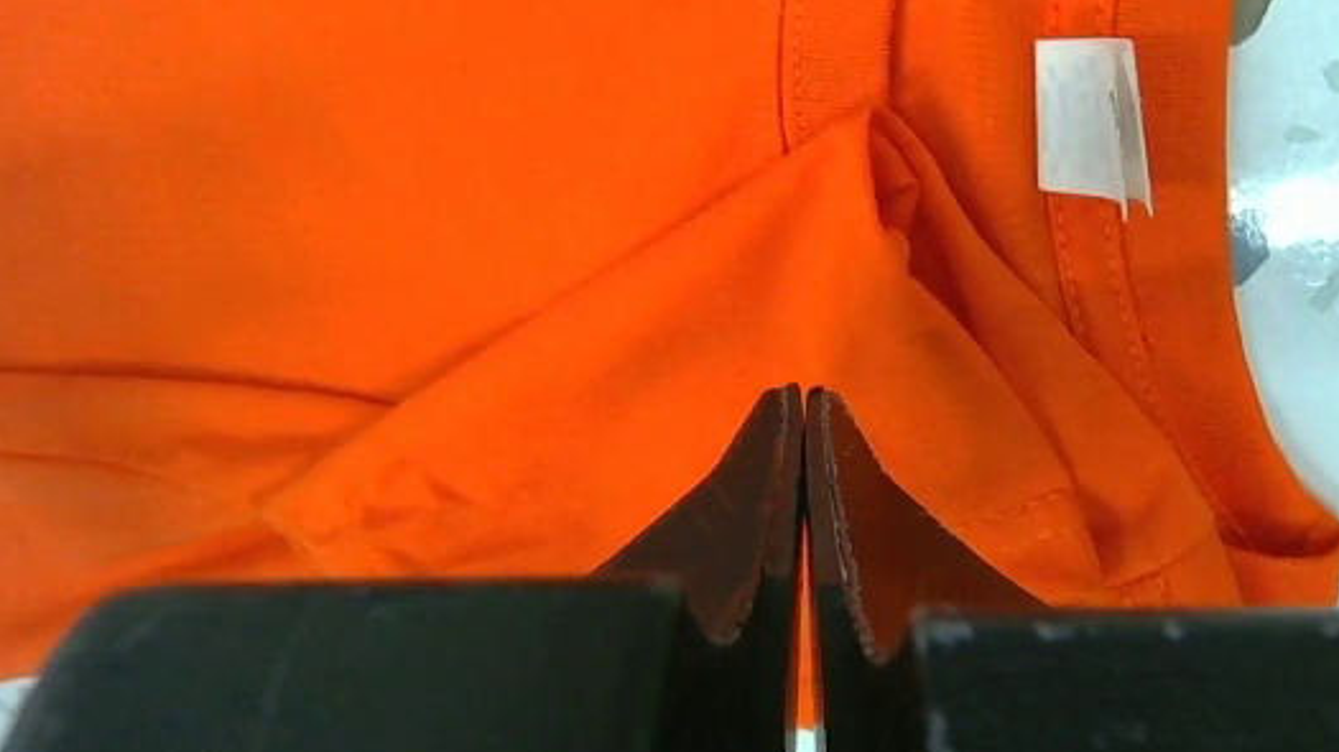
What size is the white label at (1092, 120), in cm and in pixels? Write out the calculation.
Physical size: about 2.5 cm
Opposite edges: (1090, 40), (1095, 198)
Size in the image = sqrt((1095 - 1090)^2 + (198 - 40)^2) = 158 px
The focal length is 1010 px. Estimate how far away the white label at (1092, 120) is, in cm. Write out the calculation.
Depth = focal length * physical size / size in the image = 1010 * 2.5 / 158 = 16.0 cm
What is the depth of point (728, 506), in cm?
9.8
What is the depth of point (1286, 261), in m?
0.172
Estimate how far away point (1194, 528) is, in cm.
17.4
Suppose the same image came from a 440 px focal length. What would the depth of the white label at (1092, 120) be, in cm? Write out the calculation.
Depth = focal length * physical size / size in the image = 440 * 2.5 / 158 = 7.0 cm
